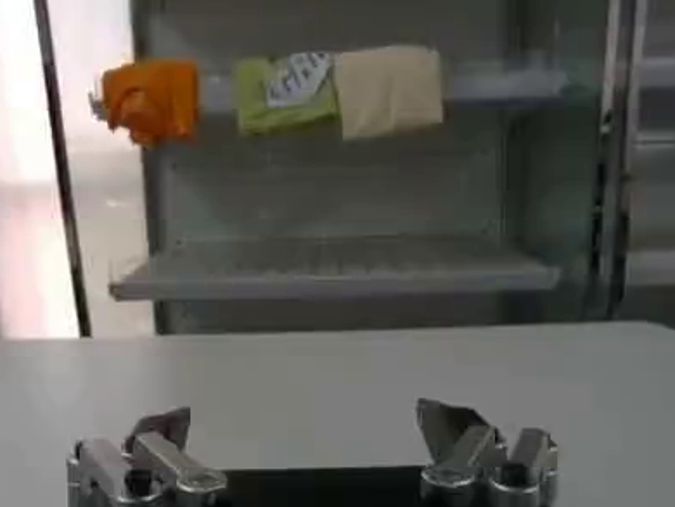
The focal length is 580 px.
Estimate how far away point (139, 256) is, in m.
1.800
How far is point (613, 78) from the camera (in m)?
0.925
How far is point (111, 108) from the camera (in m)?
1.109
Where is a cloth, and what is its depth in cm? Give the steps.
Position in the image: (388, 78)
Edge pixels: (338, 97), (440, 84)
Apparent size = sqrt((440 - 338)**2 + (97 - 84)**2) = 103 px
Actual size ~ 18.8 cm
Depth = focal length * actual size / apparent size = 580 * 18.8 / 103 = 105.9 cm
